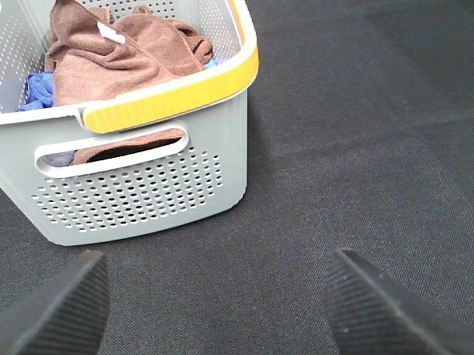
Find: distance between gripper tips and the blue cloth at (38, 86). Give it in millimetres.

445 mm.

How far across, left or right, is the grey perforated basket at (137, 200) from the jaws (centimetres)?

Left 7.1 cm.

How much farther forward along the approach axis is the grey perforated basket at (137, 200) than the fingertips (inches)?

9.5 in.

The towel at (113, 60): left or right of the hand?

Left.

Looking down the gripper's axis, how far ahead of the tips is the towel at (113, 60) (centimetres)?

40.1 cm.

